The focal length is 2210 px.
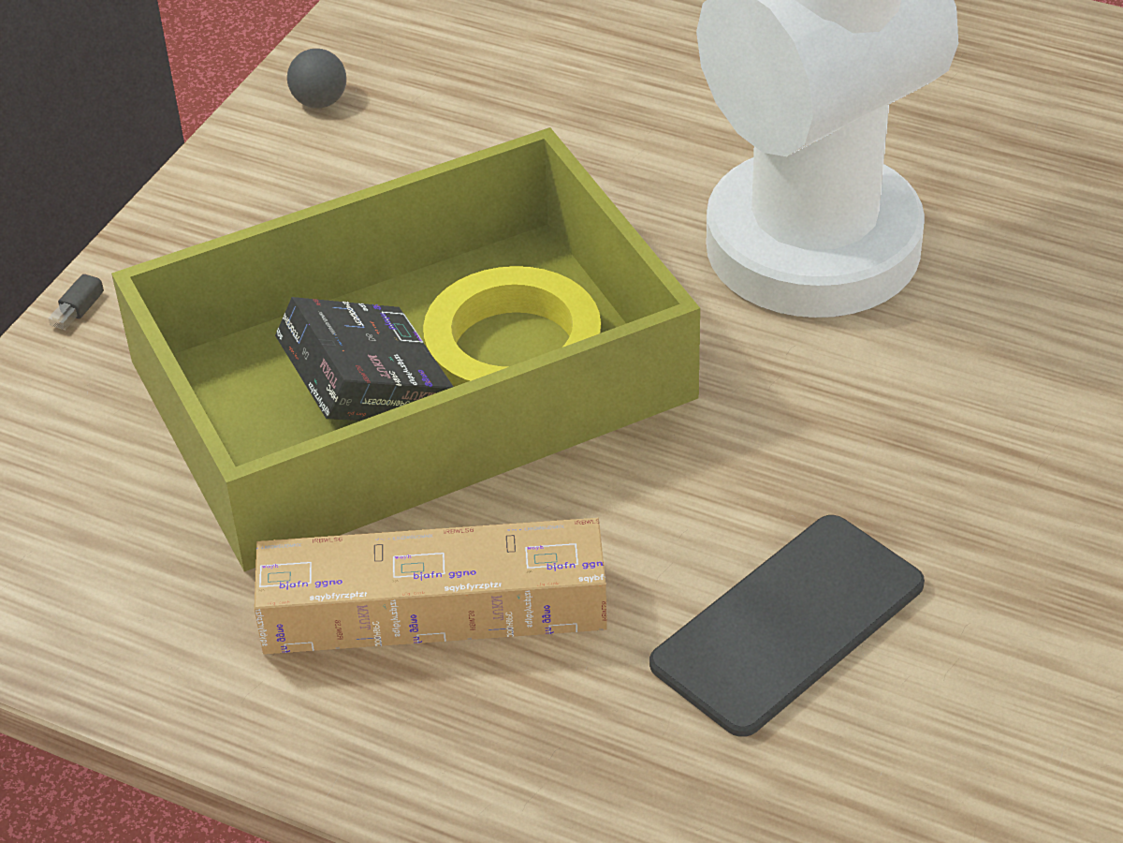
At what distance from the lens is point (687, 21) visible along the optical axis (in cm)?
164.9

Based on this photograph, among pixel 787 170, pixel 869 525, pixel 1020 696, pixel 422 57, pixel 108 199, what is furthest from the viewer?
pixel 108 199

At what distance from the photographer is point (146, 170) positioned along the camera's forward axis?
2189 mm

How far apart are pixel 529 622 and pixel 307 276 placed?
0.312m

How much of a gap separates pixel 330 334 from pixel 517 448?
0.131 metres

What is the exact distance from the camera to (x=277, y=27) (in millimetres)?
2918

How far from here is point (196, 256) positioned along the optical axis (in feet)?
4.467

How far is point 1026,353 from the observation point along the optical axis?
4.541 ft

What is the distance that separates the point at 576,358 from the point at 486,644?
179 millimetres

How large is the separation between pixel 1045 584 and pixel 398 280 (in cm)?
46.7

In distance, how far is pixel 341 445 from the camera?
4.086ft

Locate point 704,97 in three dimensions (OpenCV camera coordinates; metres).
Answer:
(0.102, -0.231, 1.581)

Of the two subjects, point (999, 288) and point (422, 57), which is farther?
point (422, 57)

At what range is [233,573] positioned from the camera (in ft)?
4.182

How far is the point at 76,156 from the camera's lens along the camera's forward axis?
6.789 feet

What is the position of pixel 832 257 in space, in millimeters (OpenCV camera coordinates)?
(172, -104, 1402)

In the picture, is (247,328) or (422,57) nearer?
(247,328)
